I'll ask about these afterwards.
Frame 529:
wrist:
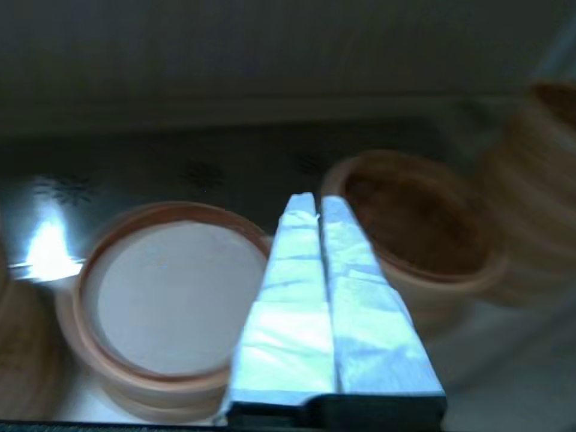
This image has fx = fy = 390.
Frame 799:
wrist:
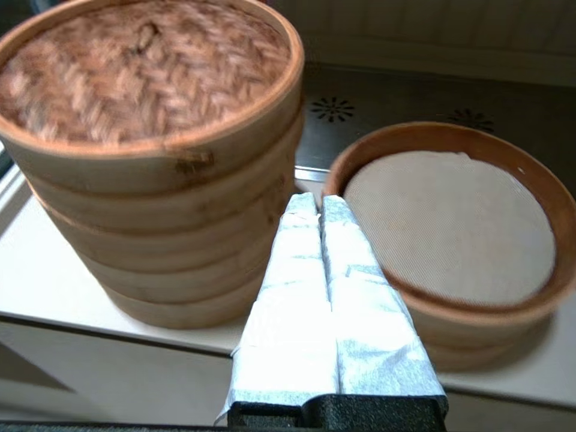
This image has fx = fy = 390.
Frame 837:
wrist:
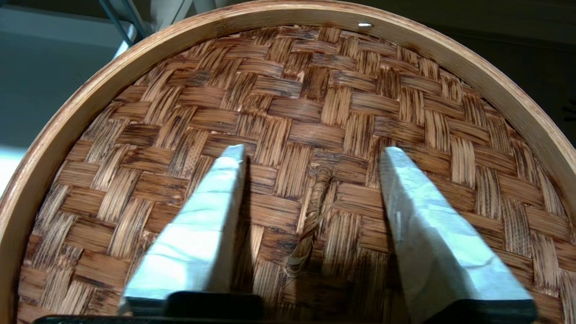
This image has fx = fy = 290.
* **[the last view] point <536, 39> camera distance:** 50.1cm.
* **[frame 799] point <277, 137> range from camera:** 31.2cm.
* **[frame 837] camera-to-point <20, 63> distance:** 49.1cm.
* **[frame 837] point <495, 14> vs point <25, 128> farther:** Point <495, 14>.
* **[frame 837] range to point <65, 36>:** 51.5cm.
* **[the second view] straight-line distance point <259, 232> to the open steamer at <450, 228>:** 19.8cm.
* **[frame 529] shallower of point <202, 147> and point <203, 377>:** Point <203, 377>.
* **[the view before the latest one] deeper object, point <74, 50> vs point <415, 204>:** Point <415, 204>.
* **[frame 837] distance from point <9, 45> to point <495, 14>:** 85.4cm.
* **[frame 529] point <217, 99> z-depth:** 86.3cm.
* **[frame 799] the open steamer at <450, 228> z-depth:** 40.3cm.
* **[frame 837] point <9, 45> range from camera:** 50.9cm.
